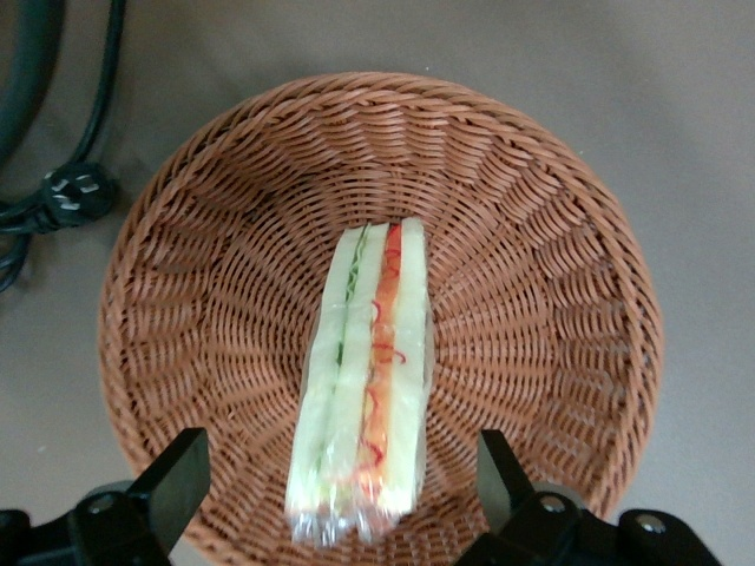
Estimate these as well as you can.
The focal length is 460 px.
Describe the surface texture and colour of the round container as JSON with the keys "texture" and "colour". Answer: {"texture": "woven wicker", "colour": "brown"}
Left of the end effector or right of it, where's the plug @ (x=64, y=195)? Answer in a sentence. Answer: To grasp the plug @ (x=64, y=195), the jaws have to slide left.
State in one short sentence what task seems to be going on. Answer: A gripper seems to be picking up a wrapped sandwich from a basket or has just placed it there.
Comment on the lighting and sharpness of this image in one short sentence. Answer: The lighting is soft and even, and the picture is slightly soft but clear enough to make things out.
Find how much the sandwich @ (x=365, y=377) is above or below the end effector axis, per the wrist camera. Answer in a sentence. Answer: In the gripper frame, the vertical correction needed to align with the sandwich @ (x=365, y=377) is 0.4 inches up.
if the hand moves 0.6 inches straight ahead, does it still fall short of the sandwich @ (x=365, y=377)
Write 1 for yes and 0 for no. Answer: 1
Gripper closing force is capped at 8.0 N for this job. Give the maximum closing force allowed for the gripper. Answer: 8.0 N
Which way, and how far, should the hand shift sideways to be centered on the basket @ (x=236, y=178)? Answer in a sentence. Answer: To line the gripper up with the basket @ (x=236, y=178), it needs to move 2.6 inches to the left.
